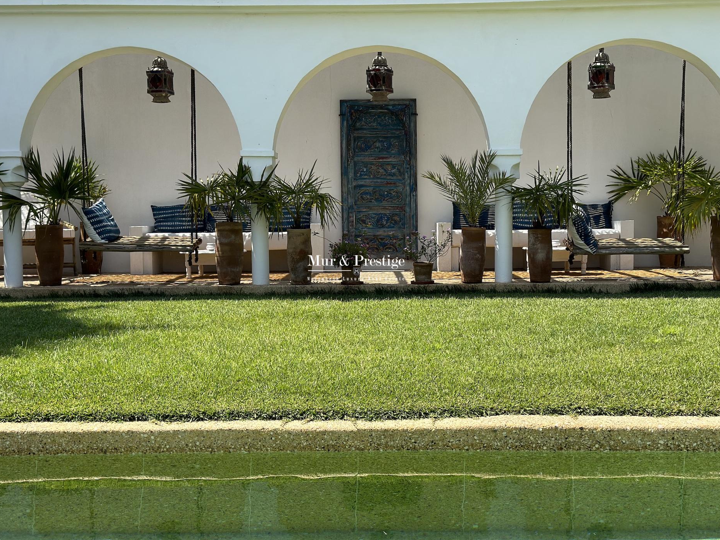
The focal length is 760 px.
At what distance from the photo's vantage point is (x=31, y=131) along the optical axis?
9.24 m

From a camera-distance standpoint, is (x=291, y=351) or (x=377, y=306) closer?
(x=291, y=351)

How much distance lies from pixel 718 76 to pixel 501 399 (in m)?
6.34

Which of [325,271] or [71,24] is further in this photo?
[325,271]

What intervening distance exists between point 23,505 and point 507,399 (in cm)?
258

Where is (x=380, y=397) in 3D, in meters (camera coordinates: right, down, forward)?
(0.12, 0.74, 4.44)

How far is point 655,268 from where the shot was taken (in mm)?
11579

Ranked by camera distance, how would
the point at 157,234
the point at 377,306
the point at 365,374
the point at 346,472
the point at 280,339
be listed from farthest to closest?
the point at 157,234 → the point at 377,306 → the point at 280,339 → the point at 365,374 → the point at 346,472

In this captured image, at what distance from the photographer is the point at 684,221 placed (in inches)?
347

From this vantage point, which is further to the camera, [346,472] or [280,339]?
[280,339]

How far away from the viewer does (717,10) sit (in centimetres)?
883

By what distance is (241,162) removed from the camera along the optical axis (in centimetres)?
905

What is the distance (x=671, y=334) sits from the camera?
616cm

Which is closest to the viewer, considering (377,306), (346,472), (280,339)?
(346,472)

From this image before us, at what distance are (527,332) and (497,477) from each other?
2.85 meters

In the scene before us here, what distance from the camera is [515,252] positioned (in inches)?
462

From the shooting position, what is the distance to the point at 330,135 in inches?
477

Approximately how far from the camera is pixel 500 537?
2.99 metres

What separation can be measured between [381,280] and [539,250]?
2077 mm

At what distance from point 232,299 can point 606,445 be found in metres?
5.38

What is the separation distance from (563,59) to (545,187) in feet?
5.04

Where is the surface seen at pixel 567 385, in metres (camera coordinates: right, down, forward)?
(1.28, 0.71, 4.69)

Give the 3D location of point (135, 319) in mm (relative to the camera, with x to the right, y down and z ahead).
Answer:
(-2119, 468, 7174)
